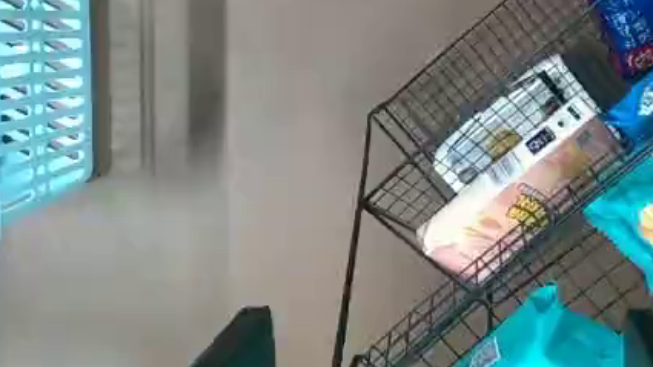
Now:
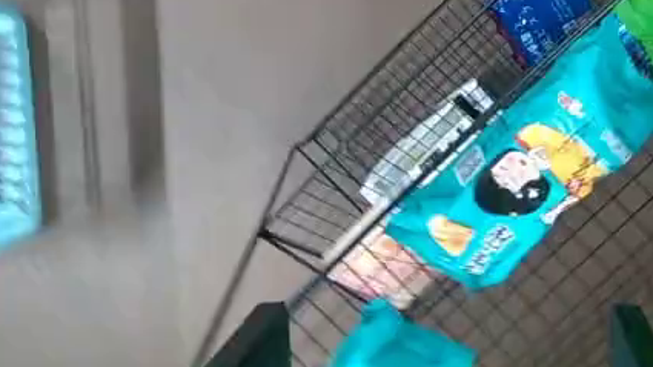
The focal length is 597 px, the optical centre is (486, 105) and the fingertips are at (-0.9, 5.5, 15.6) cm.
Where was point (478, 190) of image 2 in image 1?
out of view
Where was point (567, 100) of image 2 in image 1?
out of view
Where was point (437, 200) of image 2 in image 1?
[644, 187]
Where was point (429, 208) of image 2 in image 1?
[638, 194]
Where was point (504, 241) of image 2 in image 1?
out of view
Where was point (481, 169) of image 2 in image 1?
out of view
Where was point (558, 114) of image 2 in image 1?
out of view
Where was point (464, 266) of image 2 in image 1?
out of view
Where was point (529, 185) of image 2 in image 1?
out of view
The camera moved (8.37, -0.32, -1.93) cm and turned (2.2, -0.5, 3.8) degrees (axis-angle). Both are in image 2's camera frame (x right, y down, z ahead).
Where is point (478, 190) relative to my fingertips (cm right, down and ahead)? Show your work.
Same point in image 1: out of view, so can't triangulate
Estimated depth ≈ 23.7 cm
Right of the camera = (x - centre x) * depth / focal length = (478 - 486) * 23.7 / 597 = -0.3 cm
Down from the camera = (y - centre y) * depth / focal length = (190 - 105) * 23.7 / 597 = 3.4 cm
From the fingertips = (right, down, depth) - fingertips = (-0.3, 3.4, 23.7) - (-0.9, 5.5, 15.6) = (0.6, -2.1, 8.1) cm
If I closed now, would that point be between the fingertips? no
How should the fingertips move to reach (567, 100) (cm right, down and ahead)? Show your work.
Same point in image 1: out of view, so can't triangulate
Estimated depth ≈ 22.7 cm
Right of the camera = (x - centre x) * depth / focal length = (567 - 486) * 22.7 / 597 = 3.1 cm
Down from the camera = (y - centre y) * depth / focal length = (100 - 105) * 22.7 / 597 = -0.2 cm
From the fingertips = (right, down, depth) - fingertips = (3.1, -0.2, 22.7) - (-0.9, 5.5, 15.6) = (4.0, -5.7, 7.1) cm
If I closed now, would that point be between the fingertips? no
